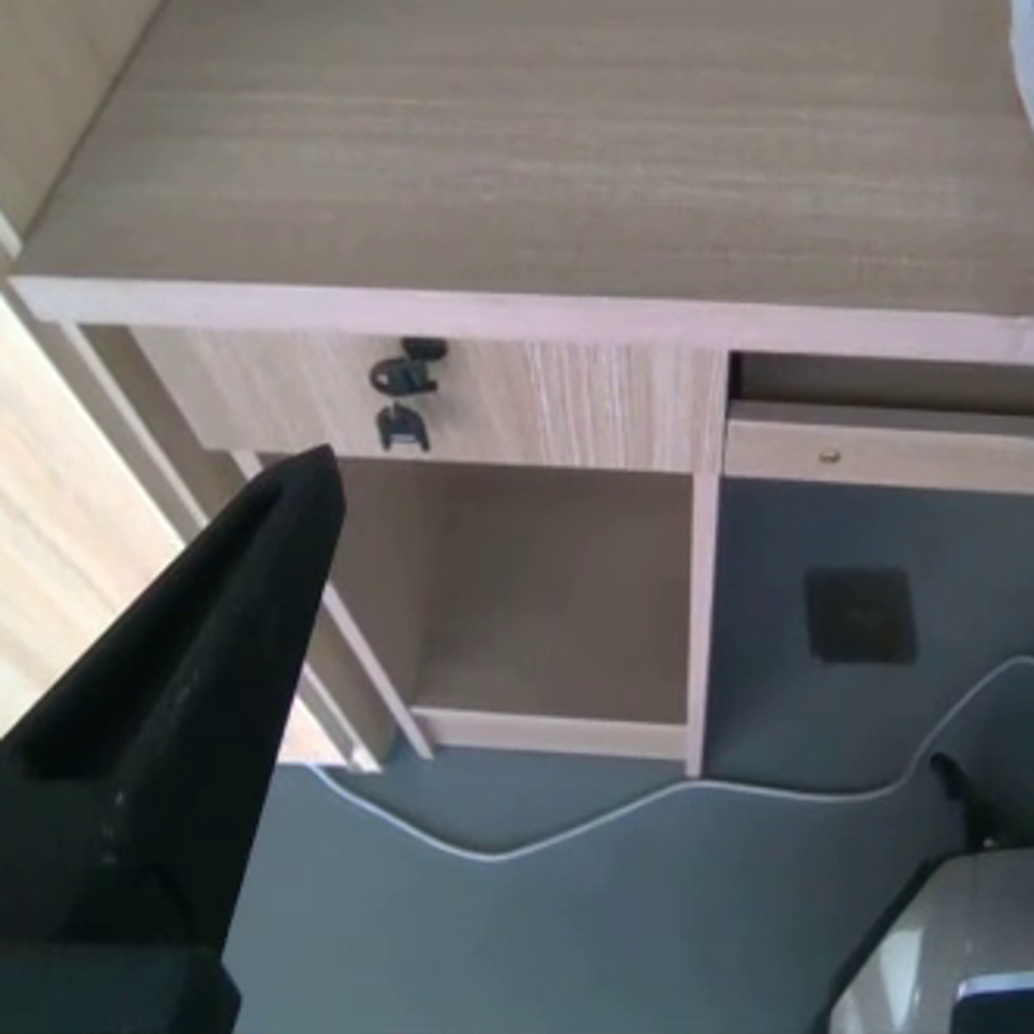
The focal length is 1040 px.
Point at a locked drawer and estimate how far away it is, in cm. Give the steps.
Position in the image: (448, 401)
Edges: (171, 389), (723, 411)
Apparent size = √((723 - 171)² + (411 - 389)²) = 552 px
Actual size ≈ 27.6 cm
Depth = focal length × actual size / apparent size = 1040 × 27.6 / 552 = 52.0 cm
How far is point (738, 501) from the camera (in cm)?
118.4
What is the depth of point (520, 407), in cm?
51.3
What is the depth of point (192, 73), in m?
0.512
